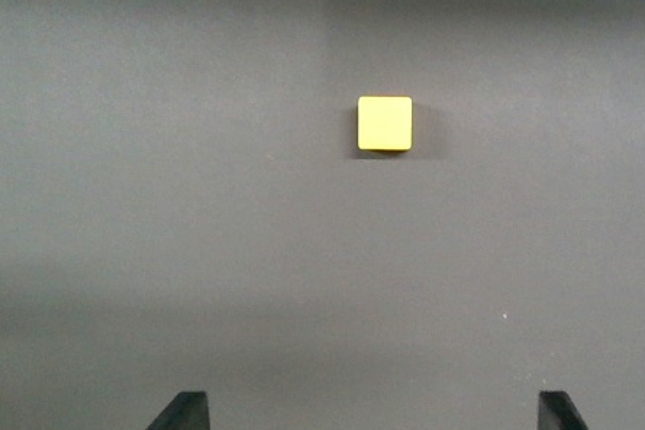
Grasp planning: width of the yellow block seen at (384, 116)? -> 5.0 cm
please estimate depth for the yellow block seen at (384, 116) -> 53.8 cm
